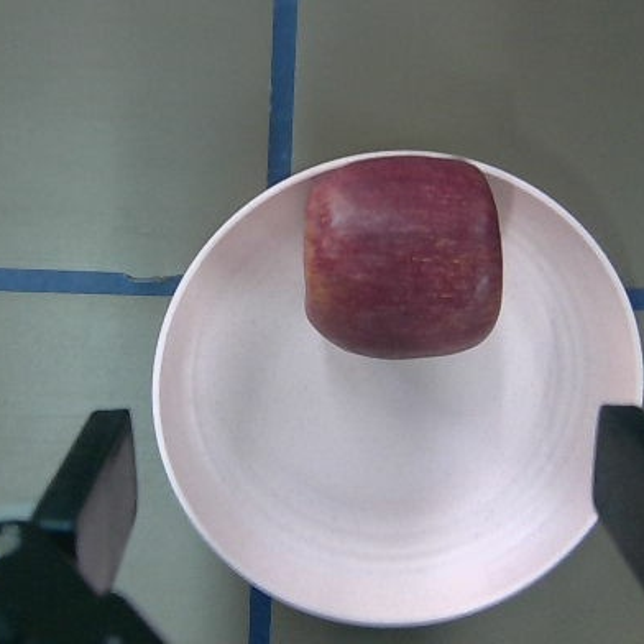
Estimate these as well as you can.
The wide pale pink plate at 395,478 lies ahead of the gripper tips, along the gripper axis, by 6.3 inches.
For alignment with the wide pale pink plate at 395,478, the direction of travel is right.
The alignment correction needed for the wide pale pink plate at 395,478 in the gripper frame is 0.9 inches right and 3.8 inches down.
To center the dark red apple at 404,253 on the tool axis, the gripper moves 0.7 inches right and 0.7 inches up.
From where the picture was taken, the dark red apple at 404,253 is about 9.6 inches away.
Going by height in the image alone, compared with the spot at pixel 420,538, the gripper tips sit higher.
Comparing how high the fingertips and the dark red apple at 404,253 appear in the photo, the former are lower.
